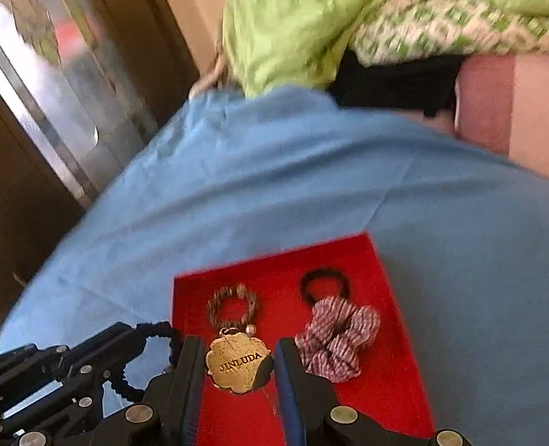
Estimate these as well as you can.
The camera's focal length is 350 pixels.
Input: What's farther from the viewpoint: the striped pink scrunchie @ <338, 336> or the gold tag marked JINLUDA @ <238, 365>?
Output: striped pink scrunchie
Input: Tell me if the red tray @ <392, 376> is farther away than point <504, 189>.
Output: No.
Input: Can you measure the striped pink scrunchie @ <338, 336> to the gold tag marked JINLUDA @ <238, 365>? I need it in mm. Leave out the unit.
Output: 223
